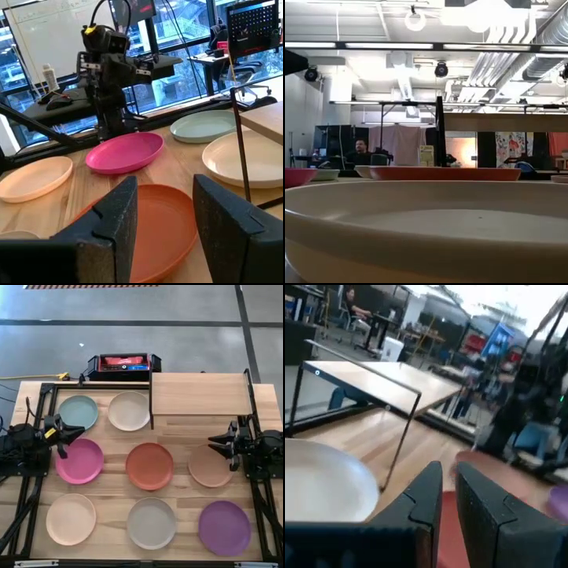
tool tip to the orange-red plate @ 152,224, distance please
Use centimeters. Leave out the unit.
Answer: 30.4
